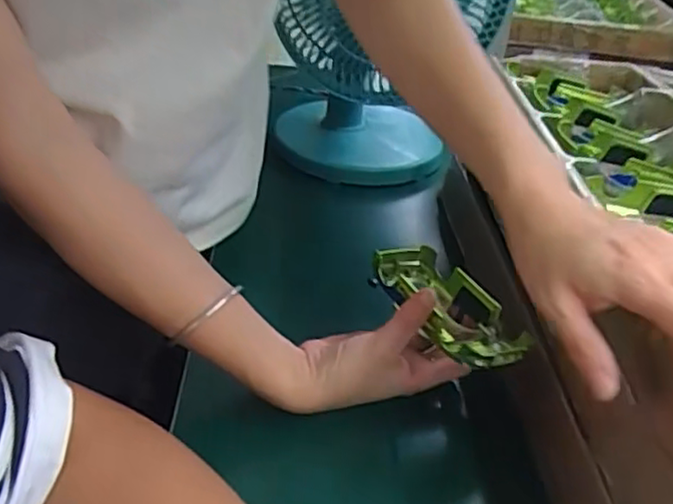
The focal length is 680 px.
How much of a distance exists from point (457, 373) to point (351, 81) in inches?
16.64

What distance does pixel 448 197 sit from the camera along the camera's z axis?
2.387ft

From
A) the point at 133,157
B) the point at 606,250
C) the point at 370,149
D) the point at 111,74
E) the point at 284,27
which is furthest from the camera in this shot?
the point at 370,149

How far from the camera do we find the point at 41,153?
1.189ft

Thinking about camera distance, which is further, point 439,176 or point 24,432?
point 439,176

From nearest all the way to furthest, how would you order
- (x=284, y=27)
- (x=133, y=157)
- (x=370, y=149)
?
(x=133, y=157), (x=284, y=27), (x=370, y=149)

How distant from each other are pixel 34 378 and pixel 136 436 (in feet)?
0.204

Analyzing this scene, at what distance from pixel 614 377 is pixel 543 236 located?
0.241ft

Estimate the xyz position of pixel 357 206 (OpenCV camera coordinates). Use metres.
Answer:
(0.023, -0.049, 0.744)

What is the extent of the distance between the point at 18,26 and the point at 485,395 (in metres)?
0.382

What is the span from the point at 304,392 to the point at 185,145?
0.175 m

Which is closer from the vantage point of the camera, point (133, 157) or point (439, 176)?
point (133, 157)

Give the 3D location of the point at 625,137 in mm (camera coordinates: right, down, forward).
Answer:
(227, -90, 535)

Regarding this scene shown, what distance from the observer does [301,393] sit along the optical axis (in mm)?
437

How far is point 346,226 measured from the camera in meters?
0.750

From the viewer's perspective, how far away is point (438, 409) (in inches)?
19.44

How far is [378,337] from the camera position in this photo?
44.7 cm

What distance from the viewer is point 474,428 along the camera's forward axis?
494 mm

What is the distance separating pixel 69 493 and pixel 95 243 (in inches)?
5.24

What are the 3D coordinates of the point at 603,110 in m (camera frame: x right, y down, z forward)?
(0.240, -0.127, 0.612)

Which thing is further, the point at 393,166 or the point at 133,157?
the point at 393,166

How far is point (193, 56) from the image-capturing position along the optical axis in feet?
1.329

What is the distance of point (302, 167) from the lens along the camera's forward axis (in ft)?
2.472
